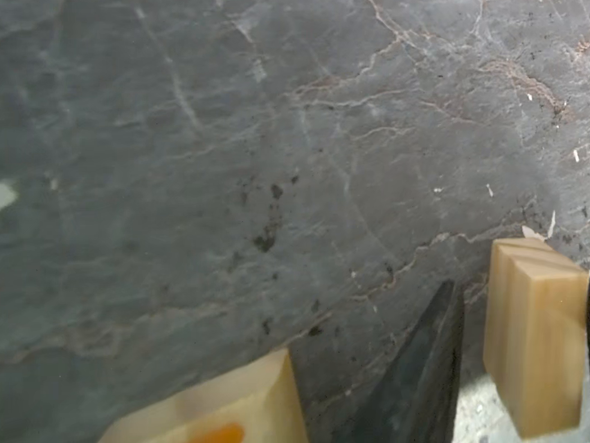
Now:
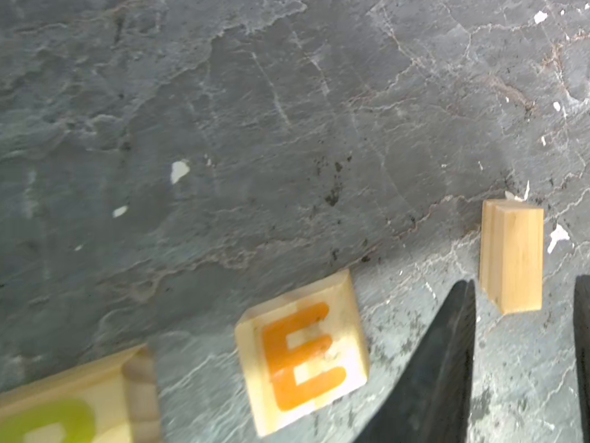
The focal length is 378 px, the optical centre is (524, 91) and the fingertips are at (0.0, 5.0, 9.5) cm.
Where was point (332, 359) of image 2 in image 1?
out of view
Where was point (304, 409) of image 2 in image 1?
out of view
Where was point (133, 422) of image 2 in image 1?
out of view
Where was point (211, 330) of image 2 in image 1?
out of view
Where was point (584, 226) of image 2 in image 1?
out of view
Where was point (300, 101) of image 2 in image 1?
[218, 88]
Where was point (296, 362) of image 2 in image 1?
out of view
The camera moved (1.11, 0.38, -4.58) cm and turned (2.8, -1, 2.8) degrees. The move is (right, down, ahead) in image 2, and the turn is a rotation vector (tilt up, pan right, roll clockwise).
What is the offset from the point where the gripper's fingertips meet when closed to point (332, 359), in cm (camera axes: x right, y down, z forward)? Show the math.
Same point in image 1: out of view, so can't triangulate
Depth by eye ≈ 11.3 cm
Right of the camera ≈ -5.8 cm
Down from the camera ≈ 7.5 cm
Offset = (right, down, depth) - fingertips = (-5.8, 7.5, 11.3) - (0.0, 5.0, 9.5) = (-5.8, 2.5, 1.8) cm
If I closed now, would that point be between the fingertips? no
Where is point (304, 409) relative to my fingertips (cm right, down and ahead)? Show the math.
Same point in image 1: out of view, so can't triangulate
Depth by eye ≈ 10.9 cm
Right of the camera ≈ -6.4 cm
Down from the camera ≈ 8.6 cm
Offset = (right, down, depth) - fingertips = (-6.4, 8.6, 10.9) - (0.0, 5.0, 9.5) = (-6.4, 3.6, 1.4) cm
If I closed now, would that point be between the fingertips? no
